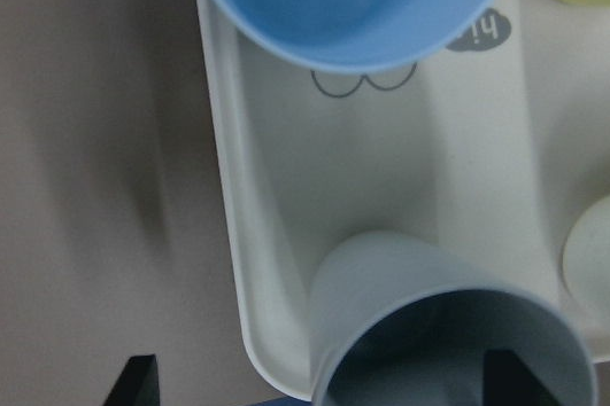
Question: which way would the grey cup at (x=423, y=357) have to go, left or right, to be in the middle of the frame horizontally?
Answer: left

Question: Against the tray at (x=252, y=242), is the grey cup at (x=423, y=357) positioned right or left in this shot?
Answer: right

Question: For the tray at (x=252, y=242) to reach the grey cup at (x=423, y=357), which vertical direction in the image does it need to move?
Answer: down

